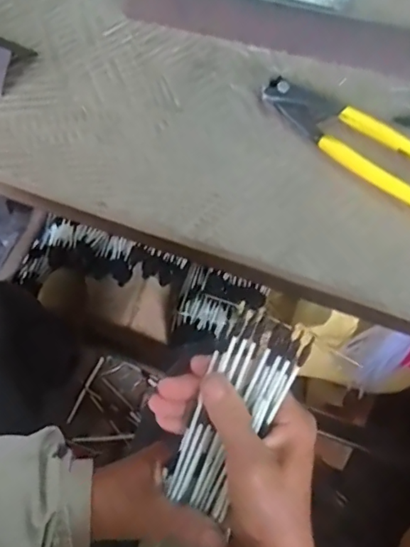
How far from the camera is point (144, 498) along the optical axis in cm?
35.5

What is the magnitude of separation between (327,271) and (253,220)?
61mm

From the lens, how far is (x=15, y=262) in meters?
1.085

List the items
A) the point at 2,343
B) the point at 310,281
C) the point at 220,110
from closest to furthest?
the point at 310,281 < the point at 220,110 < the point at 2,343

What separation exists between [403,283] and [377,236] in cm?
3.7

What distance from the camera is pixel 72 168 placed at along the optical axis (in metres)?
0.372

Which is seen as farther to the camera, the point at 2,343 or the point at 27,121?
the point at 2,343

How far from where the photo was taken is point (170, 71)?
1.343 feet

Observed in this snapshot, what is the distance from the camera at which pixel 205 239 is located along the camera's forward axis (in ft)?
1.154

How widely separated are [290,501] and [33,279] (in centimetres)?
87.7

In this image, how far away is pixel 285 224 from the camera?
1.175 ft

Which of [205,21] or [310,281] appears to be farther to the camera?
[205,21]

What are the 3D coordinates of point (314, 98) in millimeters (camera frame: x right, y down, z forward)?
(85, -135, 400)

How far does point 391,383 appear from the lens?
103.5cm

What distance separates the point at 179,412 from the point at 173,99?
0.232 m

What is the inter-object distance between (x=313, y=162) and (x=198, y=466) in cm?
22.5

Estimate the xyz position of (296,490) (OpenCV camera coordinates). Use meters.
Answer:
(0.052, 0.122, 0.301)

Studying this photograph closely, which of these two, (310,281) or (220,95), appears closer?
(310,281)

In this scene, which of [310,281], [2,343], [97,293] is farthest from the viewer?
[97,293]

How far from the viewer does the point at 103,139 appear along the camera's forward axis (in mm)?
381

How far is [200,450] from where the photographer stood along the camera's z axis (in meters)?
0.341

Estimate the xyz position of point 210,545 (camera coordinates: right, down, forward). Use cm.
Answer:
(0.3, 16.9, 33.2)

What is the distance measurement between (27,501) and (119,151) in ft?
0.791
